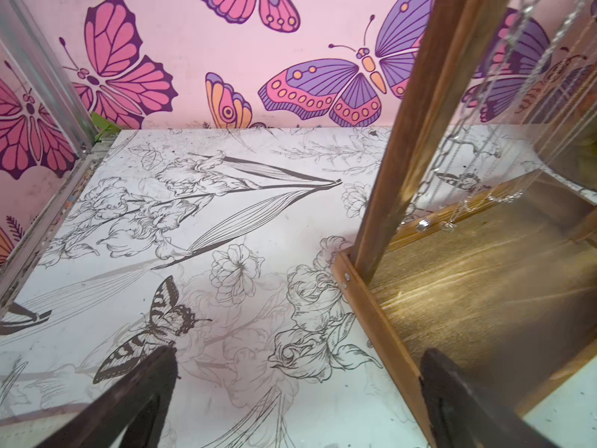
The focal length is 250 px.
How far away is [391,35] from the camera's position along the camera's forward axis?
0.368 metres

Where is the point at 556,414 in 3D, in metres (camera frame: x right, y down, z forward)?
(0.196, 0.135, 0.193)

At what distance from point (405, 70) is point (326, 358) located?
41.8 cm

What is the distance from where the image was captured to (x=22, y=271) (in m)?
0.256

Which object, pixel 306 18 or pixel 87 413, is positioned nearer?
pixel 87 413

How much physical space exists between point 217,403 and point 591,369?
1.009 feet

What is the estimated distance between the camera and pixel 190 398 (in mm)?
192

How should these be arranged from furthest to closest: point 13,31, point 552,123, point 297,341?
point 552,123 → point 13,31 → point 297,341

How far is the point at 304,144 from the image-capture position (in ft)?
1.299

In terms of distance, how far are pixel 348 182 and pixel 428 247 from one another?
129 millimetres

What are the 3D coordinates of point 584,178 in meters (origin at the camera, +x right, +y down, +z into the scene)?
(0.401, -0.060, 0.348)

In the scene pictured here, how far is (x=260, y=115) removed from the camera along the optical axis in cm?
43.6

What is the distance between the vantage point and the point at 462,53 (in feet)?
0.307

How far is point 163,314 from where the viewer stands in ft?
0.752

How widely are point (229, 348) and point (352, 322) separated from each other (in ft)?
0.361

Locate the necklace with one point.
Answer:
[431, 170]

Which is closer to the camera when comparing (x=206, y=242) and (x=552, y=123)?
(x=206, y=242)

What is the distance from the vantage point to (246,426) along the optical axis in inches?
7.20
